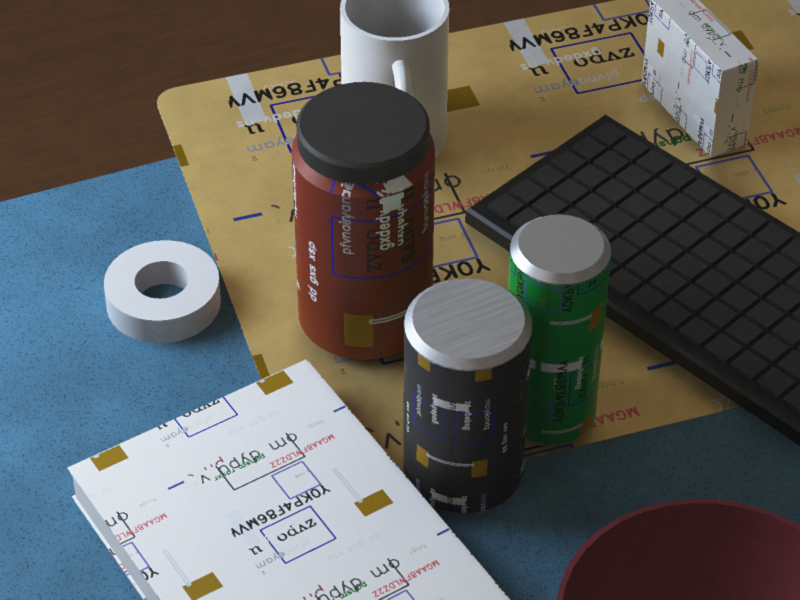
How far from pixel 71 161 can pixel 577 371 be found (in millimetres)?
1671

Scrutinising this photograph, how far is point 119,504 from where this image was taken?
1.18 m

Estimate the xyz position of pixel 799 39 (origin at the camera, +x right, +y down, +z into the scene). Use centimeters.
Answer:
(27.1, -17.7, 150.2)

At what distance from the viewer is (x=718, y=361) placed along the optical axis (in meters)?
1.27

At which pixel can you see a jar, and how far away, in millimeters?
[362,216], 1200 millimeters

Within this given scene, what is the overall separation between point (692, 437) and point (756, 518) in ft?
0.36

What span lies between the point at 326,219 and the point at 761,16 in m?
0.45

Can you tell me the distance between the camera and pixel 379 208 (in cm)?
119.8

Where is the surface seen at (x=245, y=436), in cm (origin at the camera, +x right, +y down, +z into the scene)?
(-8.4, 7.5, 121.1)

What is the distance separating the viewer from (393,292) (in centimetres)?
124.6

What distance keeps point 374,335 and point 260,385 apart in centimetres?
7.4

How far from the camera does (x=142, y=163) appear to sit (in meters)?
2.77

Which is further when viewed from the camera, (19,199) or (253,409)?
(19,199)

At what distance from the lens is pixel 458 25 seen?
2.97m

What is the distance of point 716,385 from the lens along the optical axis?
126.6 cm

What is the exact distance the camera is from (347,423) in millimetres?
1218

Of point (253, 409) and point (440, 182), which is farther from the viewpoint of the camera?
point (440, 182)

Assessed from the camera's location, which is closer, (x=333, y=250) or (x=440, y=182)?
(x=333, y=250)
